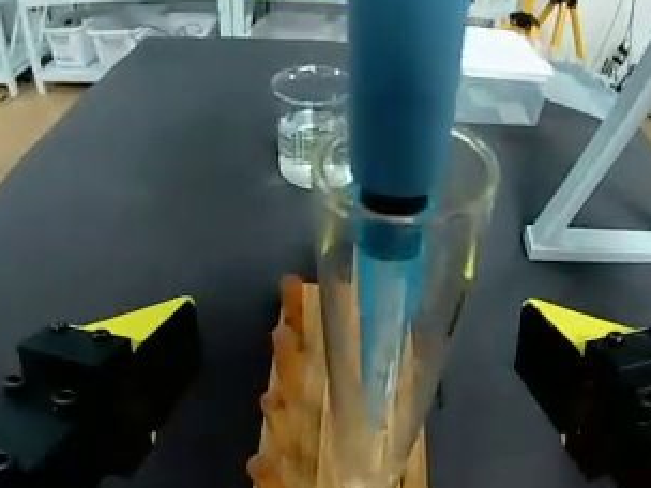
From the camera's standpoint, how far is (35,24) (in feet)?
6.193

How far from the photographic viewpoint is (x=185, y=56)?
555 mm

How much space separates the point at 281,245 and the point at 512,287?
165 mm

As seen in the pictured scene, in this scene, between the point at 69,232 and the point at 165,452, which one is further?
the point at 69,232

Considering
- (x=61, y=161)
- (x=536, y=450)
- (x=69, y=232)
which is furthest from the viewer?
(x=61, y=161)

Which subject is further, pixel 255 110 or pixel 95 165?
pixel 255 110

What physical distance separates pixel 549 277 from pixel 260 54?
18.09 inches

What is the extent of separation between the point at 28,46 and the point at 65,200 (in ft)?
7.345

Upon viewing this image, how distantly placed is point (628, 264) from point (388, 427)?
306 millimetres

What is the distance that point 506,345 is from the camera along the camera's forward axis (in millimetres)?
262

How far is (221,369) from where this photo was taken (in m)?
0.254

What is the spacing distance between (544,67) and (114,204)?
433mm

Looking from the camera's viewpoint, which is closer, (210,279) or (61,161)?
(210,279)

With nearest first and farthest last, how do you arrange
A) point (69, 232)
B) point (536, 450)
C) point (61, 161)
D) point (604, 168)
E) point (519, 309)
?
point (536, 450)
point (604, 168)
point (519, 309)
point (69, 232)
point (61, 161)

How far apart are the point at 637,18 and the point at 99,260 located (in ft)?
8.865

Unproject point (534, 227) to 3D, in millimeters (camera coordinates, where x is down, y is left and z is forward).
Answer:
(-7, -153, 310)

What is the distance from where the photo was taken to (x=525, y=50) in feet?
1.423

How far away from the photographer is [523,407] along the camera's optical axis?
0.756 feet

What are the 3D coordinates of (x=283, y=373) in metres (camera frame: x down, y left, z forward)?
(0.070, 0.023, 0.237)

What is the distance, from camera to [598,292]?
28.4 centimetres

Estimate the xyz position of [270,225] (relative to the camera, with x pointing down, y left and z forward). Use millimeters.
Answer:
(-13, 41, 337)

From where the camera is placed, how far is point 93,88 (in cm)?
49.1

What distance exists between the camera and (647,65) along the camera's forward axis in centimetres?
20.0
